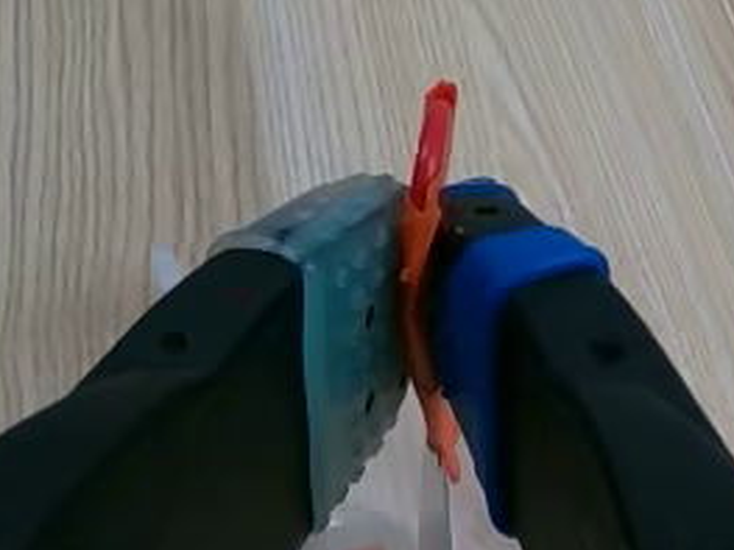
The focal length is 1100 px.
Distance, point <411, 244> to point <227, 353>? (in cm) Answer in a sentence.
Measured point to point, point <411, 244> and point <227, 353> are 3.8 centimetres apart.
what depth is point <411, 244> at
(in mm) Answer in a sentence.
The camera sees point <411, 244> at a depth of 125 millimetres.
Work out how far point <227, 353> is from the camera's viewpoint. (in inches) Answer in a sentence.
The range from the camera to point <227, 353> is 3.6 inches.
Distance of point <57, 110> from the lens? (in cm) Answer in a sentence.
The distance from the camera to point <57, 110> is 34.9 centimetres.
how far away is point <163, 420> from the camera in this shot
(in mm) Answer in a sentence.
The camera is separated from point <163, 420> by 83 millimetres.
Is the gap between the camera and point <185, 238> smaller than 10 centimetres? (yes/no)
no
